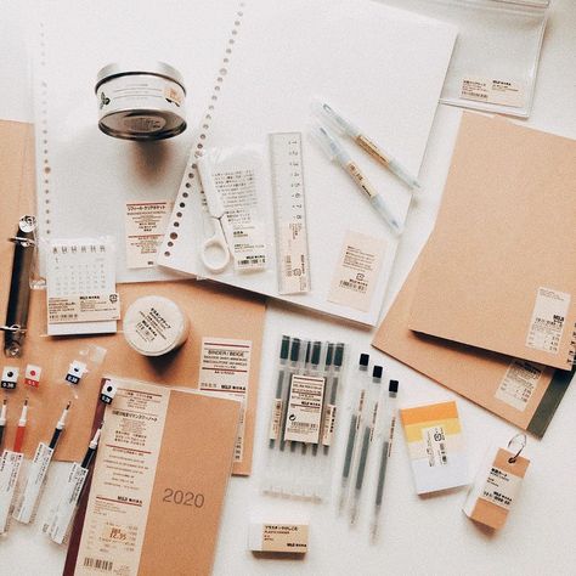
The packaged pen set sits 898 mm from the camera.
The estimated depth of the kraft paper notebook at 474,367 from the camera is 909 mm.
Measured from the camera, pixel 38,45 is 927 mm away.
